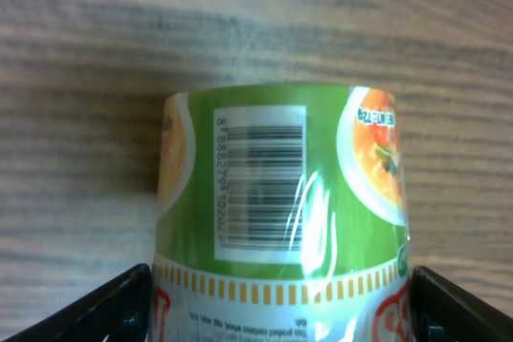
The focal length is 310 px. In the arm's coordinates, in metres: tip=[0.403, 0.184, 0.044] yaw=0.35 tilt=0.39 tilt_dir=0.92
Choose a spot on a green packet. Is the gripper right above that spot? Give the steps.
Green packet: pixel (284, 237)
Where the gripper would land: (245, 223)
Error right in the image ≈ -0.008 m, ignoring height (the point only appears right of the landing spot because of the viewpoint)
Error up in the image ≈ 0.028 m, ignoring height (the point only appears below the landing spot because of the viewpoint)
Image right, in the arm's axes = (cos(yaw), sin(yaw)) = (cos(0.35), sin(0.35)) = (0.939, 0.343)
Image up, in the arm's axes = (-sin(yaw), cos(yaw)) = (-0.343, 0.939)
Move = error right · image right + error up · image up = -0.008 · (0.939, 0.343) + 0.028 · (-0.343, 0.939) = (-0.017, 0.024) m
Goal = tip + move = (0.403, 0.184) + (-0.017, 0.024) = (0.386, 0.208) m
Distance to move = √((-0.017)² + 0.024²) = 0.029 m
Lined up (within 0.02 m)? 0.029 ≥ 0.02, so no
